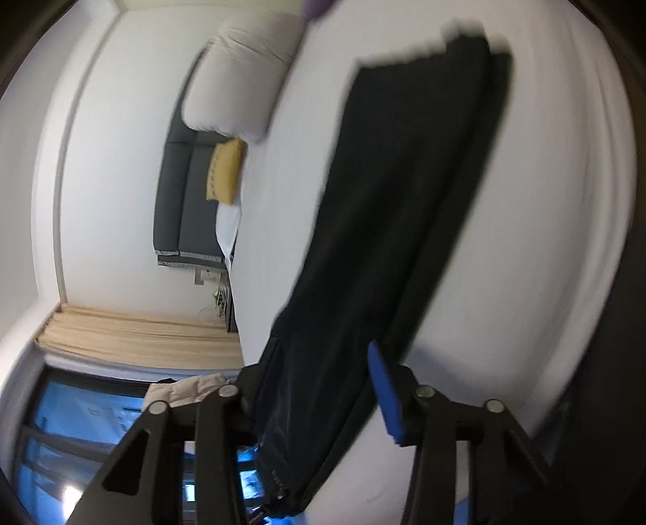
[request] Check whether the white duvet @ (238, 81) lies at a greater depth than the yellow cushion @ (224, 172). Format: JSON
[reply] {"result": false}
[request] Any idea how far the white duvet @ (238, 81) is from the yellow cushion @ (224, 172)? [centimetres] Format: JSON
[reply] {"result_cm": 67.6}
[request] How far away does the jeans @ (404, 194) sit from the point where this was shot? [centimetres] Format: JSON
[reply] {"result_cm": 16.9}
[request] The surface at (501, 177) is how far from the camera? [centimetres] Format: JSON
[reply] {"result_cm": 10.5}
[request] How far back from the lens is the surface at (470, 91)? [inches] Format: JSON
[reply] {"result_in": 4.2}
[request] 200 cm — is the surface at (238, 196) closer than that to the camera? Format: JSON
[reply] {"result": true}
